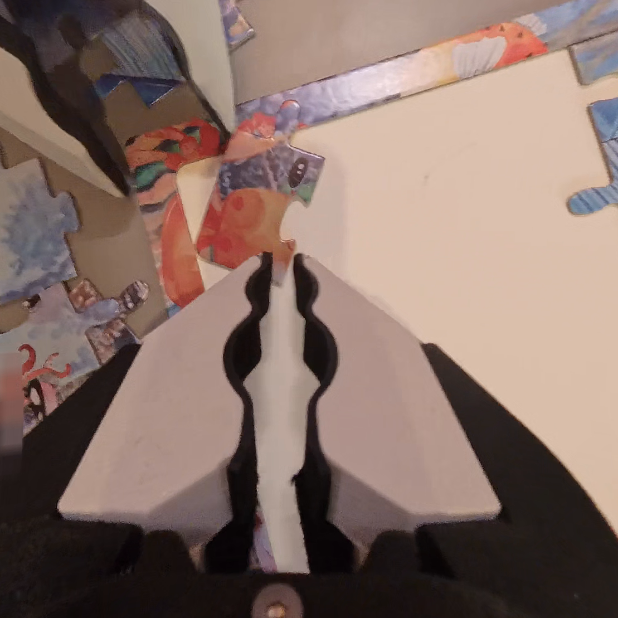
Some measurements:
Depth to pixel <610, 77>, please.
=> 0.156 m.
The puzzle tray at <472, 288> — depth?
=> 0.154 m.
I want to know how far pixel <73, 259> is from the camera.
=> 0.159 m.
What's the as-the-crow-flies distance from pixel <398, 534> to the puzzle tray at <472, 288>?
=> 0.108 m.
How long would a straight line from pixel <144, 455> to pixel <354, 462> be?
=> 0.033 m.
